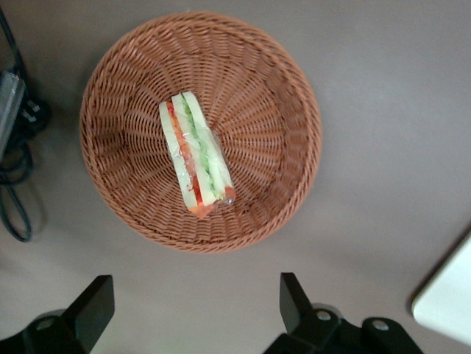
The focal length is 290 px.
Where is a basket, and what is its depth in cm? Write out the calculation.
Location: (294, 110)
Opposite edges: (80, 132), (321, 132)
Apparent span = 321 - 80 = 241 px
True span ≈ 29.1 cm
Distance from the camera = focal length × true span / apparent span = 290 × 29.1 / 241 = 35.0 cm
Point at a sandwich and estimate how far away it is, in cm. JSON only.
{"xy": [195, 155], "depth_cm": 31.4}
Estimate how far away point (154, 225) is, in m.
0.396
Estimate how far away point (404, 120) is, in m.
0.382
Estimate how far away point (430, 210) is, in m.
0.423
